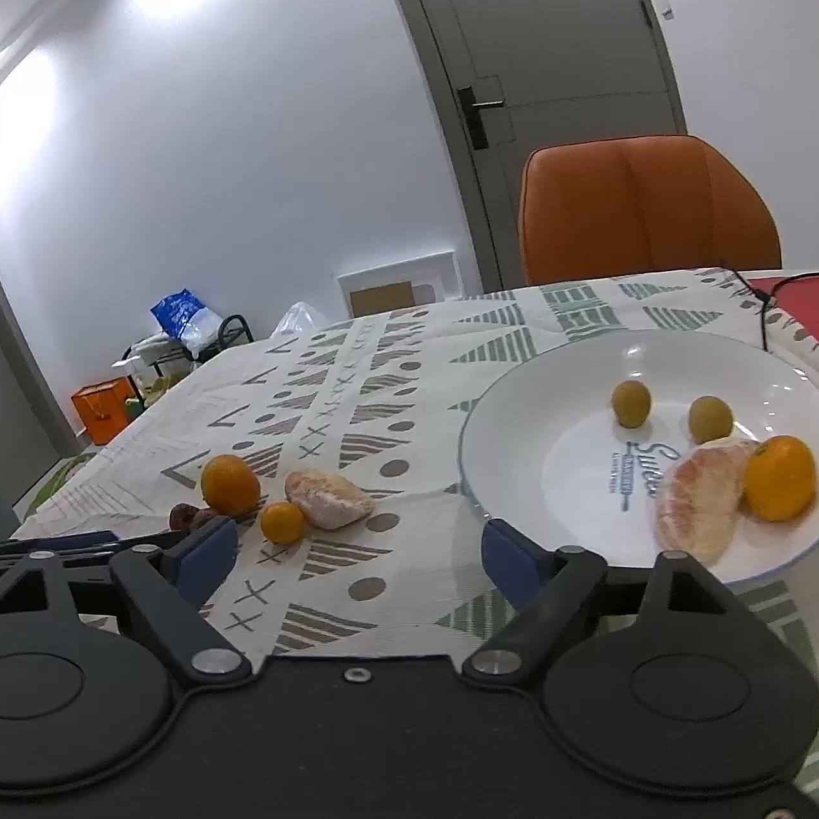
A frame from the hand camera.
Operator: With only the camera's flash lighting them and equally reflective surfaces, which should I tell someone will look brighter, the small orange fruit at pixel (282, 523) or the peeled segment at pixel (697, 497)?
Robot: The peeled segment.
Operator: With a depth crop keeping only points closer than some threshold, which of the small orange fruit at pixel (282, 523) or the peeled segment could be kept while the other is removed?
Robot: The peeled segment.
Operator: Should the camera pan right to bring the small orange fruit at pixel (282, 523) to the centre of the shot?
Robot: No.
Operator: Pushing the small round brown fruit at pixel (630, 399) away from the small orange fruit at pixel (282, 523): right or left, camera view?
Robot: Right.
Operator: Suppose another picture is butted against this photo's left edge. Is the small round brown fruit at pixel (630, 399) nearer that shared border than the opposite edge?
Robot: No.
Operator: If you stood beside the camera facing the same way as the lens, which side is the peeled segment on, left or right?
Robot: Right.
